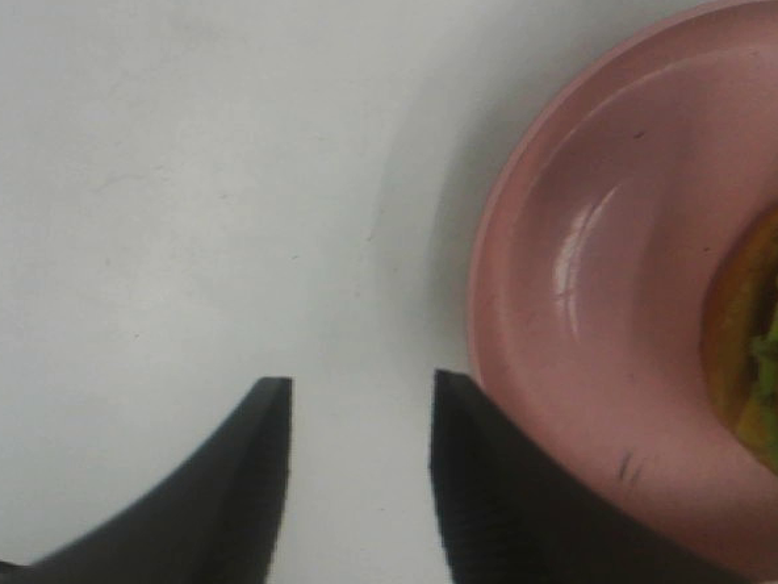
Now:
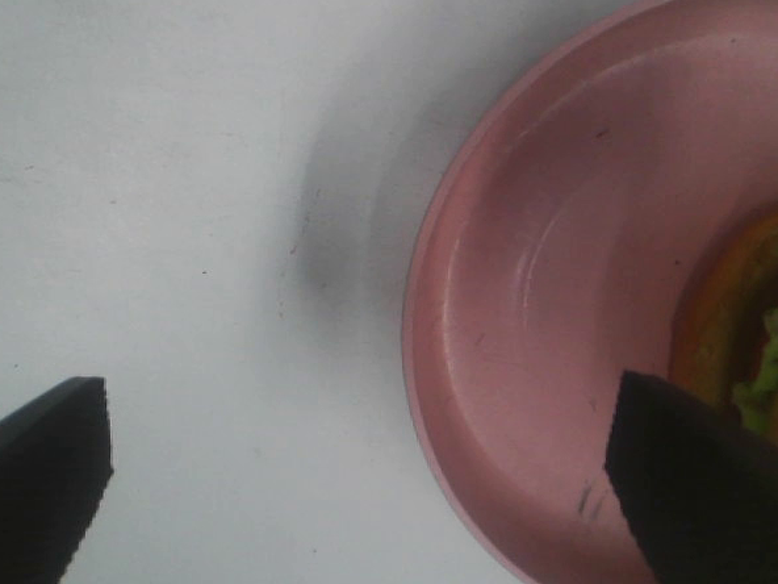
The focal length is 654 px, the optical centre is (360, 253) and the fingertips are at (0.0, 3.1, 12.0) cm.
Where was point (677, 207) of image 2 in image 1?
[707, 199]
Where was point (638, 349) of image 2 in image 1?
[671, 327]
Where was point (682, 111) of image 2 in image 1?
[710, 114]
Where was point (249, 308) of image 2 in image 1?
[332, 289]
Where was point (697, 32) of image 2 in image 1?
[722, 44]
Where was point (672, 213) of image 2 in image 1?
[702, 205]
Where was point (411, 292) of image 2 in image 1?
[473, 270]
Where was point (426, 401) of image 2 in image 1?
[485, 368]
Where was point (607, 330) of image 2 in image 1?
[644, 310]
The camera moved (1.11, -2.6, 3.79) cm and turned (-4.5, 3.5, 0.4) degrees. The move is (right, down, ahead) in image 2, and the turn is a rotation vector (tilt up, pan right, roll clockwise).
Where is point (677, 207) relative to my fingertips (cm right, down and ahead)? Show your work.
Match in image 1: (707, 199)
Lens distortion: small
With the camera's turn undone = (707, 199) rotated by (4.5, -3.5, -0.4) degrees = (660, 147)
Disparity in y = 147 - 207 = -60 px
Pixels from centre = 147 - 253 = -106 px
Depth = (focal length × move down - pixels from centre × move ahead) / disparity = (654 × (-2.6) - (-106) × 3.79) / (-60) = (-1700.4 - (-401.74)) / (-60) = -1298.66 / (-60) = 21.6 cm
Right of the camera = (x - centre x) × depth / focal length = (677 - 360) × 21.6 / 654 = 10.5 cm
Down from the camera = (y - centre y) × depth / focal length = (207 - 253) × 21.6 / 654 = -1.5 cm
From the fingertips = (right, down, depth) - fingertips = (10.5, -1.5, 21.6) - (0.0, 3.1, 12.0) = (10.5, -4.6, 9.6) cm
Between the fingers? no
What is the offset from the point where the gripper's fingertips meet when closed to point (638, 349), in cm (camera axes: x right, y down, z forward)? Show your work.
Match in image 1: (671, 327)
Lens distortion: small
With the camera's turn undone = (671, 327) rotated by (4.5, -3.5, -0.4) degrees = (622, 272)
Disparity in y = 272 - 349 = -77 px
Pixels from centre = 272 - 253 = 19 px
Depth = (focal length × move down - pixels from centre × move ahead) / disparity = (654 × (-2.6) - 19 × 3.79) / (-77) = (-1700.4 - 72.01) / (-77) = -1772.41 / (-77) = 23.0 cm
Right of the camera = (x - centre x) × depth / focal length = (638 - 360) × 23.0 / 654 = 9.8 cm
Down from the camera = (y - centre y) × depth / focal length = (349 - 253) × 23.0 / 654 = 3.4 cm
From the fingertips = (right, down, depth) - fingertips = (9.8, 3.4, 23.0) - (0.0, 3.1, 12.0) = (9.8, 0.3, 11.0) cm
Between the fingers? no
